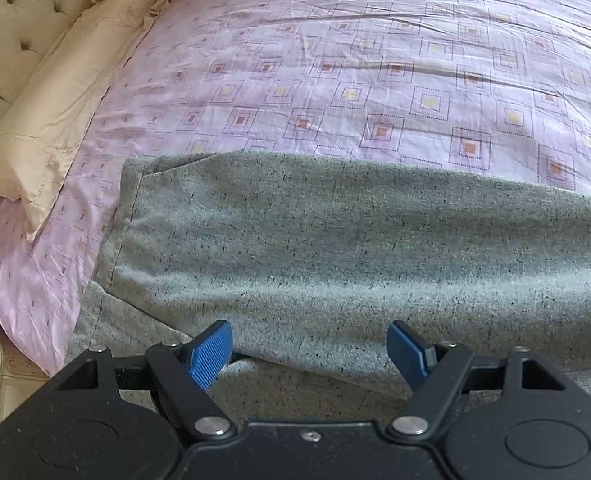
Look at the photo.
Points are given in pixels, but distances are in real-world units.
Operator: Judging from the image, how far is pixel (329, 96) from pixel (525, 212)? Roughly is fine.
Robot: about 0.22 m
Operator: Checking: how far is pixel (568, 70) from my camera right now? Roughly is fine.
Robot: about 0.24 m
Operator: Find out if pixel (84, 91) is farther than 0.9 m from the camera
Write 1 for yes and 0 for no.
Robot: 0
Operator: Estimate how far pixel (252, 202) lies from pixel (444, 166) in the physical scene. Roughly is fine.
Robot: about 0.17 m
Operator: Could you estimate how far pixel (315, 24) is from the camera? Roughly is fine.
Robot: about 0.39 m
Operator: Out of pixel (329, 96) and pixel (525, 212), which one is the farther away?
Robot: pixel (329, 96)
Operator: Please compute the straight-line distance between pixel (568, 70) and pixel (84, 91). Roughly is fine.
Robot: about 0.82 m
